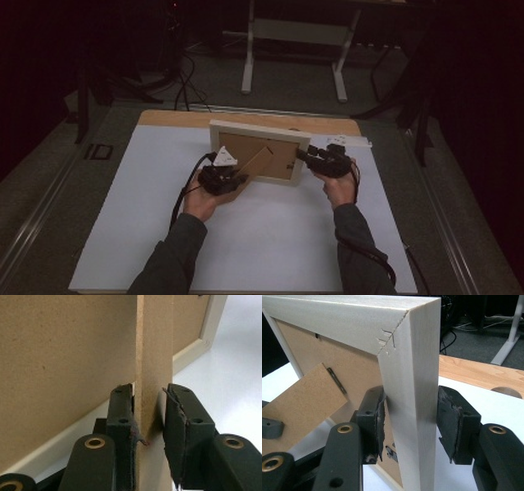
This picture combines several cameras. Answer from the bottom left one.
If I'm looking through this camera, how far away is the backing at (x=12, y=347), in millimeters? Roughly 122 millimeters from the viewpoint.
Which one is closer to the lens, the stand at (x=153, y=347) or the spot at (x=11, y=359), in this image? The stand at (x=153, y=347) is the nearer one.
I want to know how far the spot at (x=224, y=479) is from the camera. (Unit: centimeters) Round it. Close to 6 centimeters.
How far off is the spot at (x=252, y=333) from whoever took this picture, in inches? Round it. About 11 inches from the camera.
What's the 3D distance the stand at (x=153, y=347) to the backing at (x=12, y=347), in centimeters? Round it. About 7 centimeters.
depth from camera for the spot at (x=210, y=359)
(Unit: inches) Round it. It's 10 inches away.
